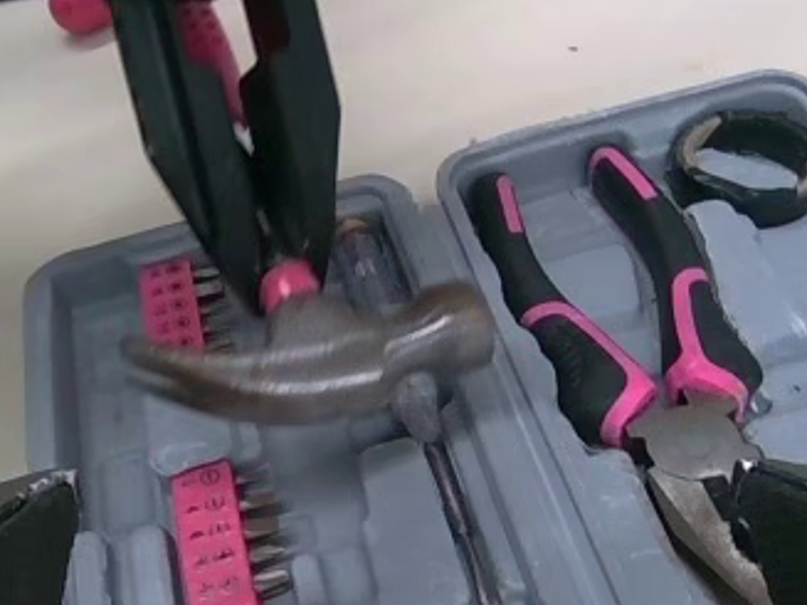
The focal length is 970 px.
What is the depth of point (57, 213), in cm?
33.4
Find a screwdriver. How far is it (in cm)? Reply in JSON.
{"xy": [371, 277], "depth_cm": 27.2}
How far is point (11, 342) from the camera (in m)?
0.30
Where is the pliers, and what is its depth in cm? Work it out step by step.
Location: (689, 445)
Edges: (572, 425), (740, 341)
Size in pixels = sqrt((740 - 572)^2 + (425 - 341)^2) = 188 px
Actual size: about 4.7 cm
Distance from the camera = focal length * actual size / size in pixels = 970 * 4.7 / 188 = 24.2 cm
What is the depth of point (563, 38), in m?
0.35
